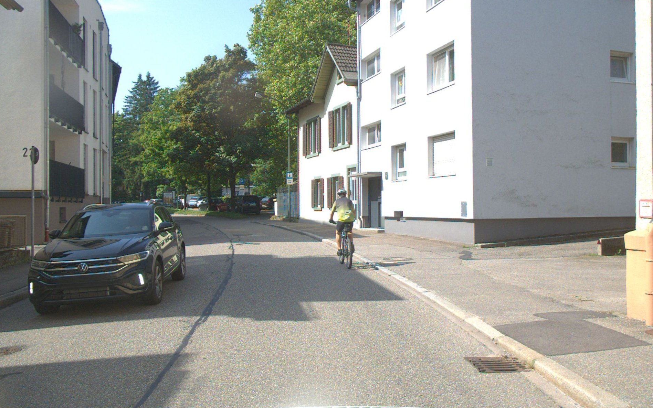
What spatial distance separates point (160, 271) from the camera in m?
8.79

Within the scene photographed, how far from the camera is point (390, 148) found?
73.8ft

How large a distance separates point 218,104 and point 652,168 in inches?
1781

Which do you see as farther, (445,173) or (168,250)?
(445,173)

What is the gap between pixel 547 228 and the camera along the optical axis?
1808cm

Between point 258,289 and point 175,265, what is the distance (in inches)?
66.5

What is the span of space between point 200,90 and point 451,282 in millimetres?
37340

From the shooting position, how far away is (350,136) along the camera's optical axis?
26653 millimetres

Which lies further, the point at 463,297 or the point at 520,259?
the point at 520,259

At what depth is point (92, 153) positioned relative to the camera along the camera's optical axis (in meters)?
27.5

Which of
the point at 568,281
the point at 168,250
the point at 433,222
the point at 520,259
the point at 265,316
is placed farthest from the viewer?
the point at 433,222

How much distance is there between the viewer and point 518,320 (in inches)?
268

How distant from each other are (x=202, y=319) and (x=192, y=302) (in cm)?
132

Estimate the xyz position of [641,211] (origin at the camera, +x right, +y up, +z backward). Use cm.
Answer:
(368, -8, -647)

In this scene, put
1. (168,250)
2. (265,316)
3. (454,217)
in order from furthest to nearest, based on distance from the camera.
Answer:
1. (454,217)
2. (168,250)
3. (265,316)

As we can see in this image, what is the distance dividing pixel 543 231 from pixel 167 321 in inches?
556

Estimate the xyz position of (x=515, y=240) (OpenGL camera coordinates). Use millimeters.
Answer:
(5892, -1093, -17279)

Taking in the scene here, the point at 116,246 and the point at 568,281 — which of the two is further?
the point at 568,281

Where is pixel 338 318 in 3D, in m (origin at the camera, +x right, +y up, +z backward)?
(0.16, -1.43, -7.27)

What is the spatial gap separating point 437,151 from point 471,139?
241cm

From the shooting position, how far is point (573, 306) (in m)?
7.65

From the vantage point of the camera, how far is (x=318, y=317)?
7388mm

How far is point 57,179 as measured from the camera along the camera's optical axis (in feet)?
68.7
